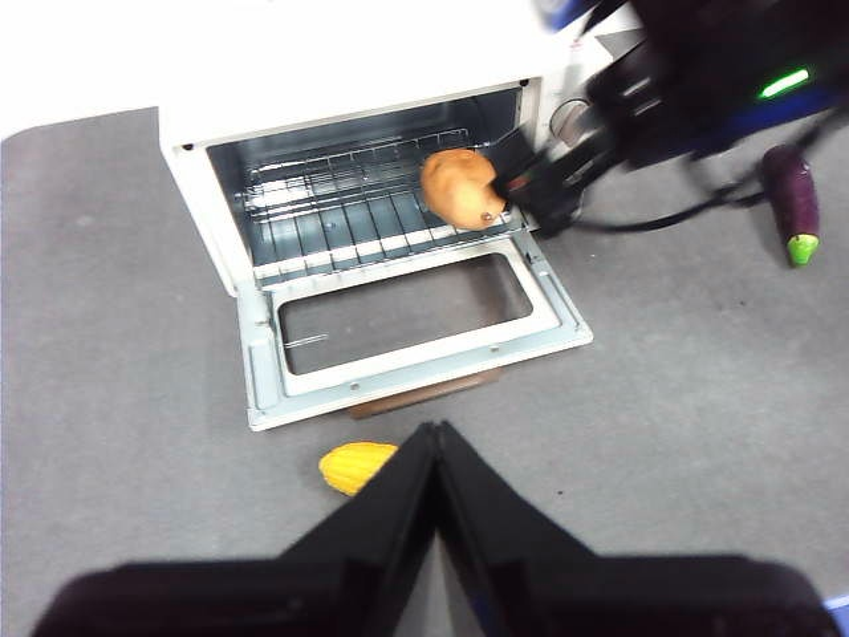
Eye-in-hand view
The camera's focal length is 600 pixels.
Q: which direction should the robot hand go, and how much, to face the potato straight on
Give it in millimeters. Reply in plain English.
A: To point right at the potato, I need to shift 18 mm right and 9 mm up.
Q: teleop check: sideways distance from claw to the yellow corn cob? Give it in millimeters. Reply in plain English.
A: The left-right offset of the yellow corn cob with respect to the end effector is 63 mm left.
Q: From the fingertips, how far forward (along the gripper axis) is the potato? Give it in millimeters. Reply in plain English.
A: Ignoring sideways offset, the potato is ahead of the fingertips along the tool axis by 398 mm.
